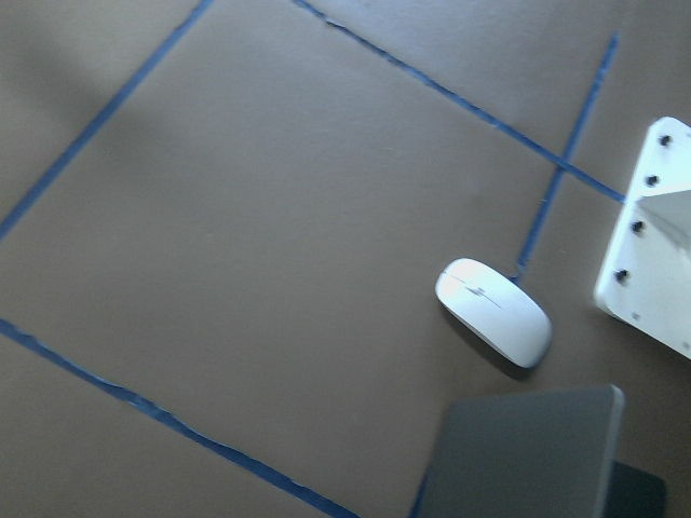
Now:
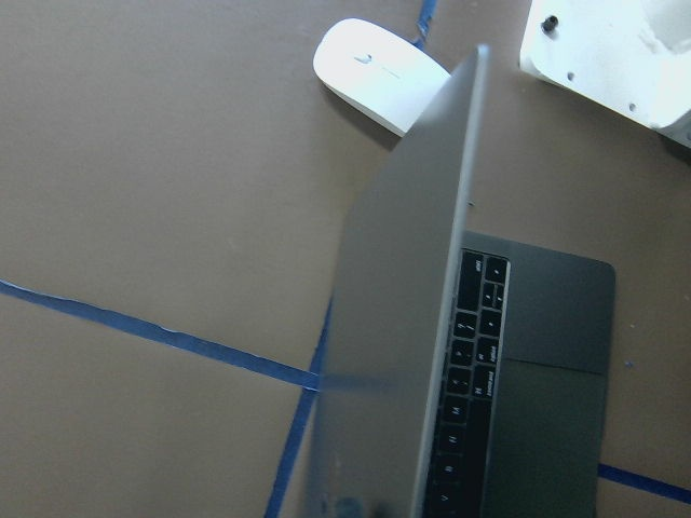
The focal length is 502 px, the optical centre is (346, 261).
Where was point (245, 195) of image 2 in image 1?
[370, 381]
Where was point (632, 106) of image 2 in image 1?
[685, 344]
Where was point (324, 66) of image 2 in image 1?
[444, 292]
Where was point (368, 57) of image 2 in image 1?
[478, 289]
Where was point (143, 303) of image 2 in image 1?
[282, 458]
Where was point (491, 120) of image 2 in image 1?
[568, 344]
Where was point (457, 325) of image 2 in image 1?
out of view
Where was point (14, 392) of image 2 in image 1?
out of view
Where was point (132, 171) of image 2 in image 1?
[292, 351]
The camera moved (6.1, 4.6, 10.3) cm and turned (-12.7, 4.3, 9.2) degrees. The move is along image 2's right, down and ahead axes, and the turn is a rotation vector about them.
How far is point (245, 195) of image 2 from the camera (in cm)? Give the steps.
Match in image 1: (370, 381)
Lens distortion: small
Without the rotation = (370, 381) rotated by (12.7, -4.3, -9.2) degrees = (342, 266)
Parallax in x = 342 - 245 = 97 px
Pixels from centre = 342 - 346 = -4 px
Depth = (focal length · move right - pixels from centre · move ahead) / parallax = (502 · 6.1 - (-4) · 10.3) / 97 = (3062.2 - (-41.2)) / 97 = 3103.4 / 97 = 32.0 cm
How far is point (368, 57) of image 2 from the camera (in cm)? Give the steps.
Match in image 1: (478, 289)
Lens distortion: small
Without the rotation = (478, 289) rotated by (12.7, -4.3, -9.2) degrees = (434, 159)
Parallax in y = 159 - 57 = 102 px
Pixels from centre = 159 - 261 = -102 px
Depth = (focal length · move down - pixels from centre · move ahead) / parallax = (502 · 4.6 - (-102) · 10.3) / 102 = (2309.2 - (-1050.6)) / 102 = 3359.8 / 102 = 32.9 cm
